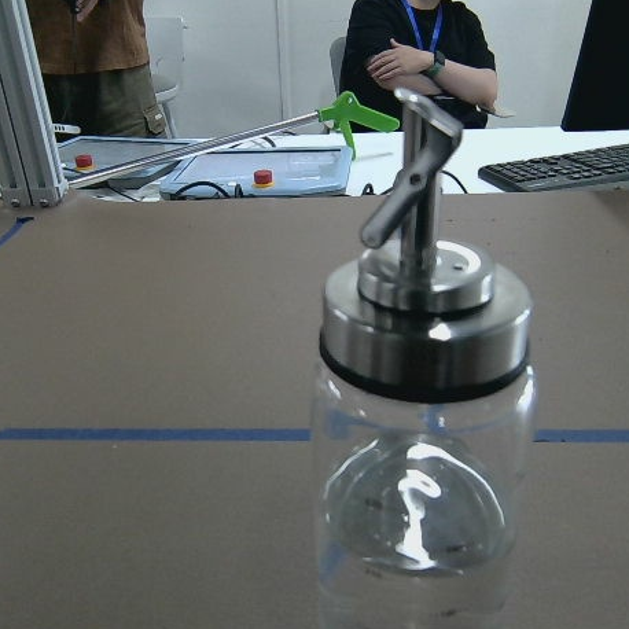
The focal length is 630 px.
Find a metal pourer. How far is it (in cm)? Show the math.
Pixel: (426, 319)
Opposite edges: (361, 231), (528, 291)
Apparent size = sqrt((528 - 361)**2 + (291 - 231)**2) = 177 px
True size ~ 4.3 cm
Depth = focal length * true size / apparent size = 630 * 4.3 / 177 = 15.3 cm
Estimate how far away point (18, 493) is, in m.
0.330
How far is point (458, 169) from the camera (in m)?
1.097
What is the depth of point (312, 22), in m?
2.377
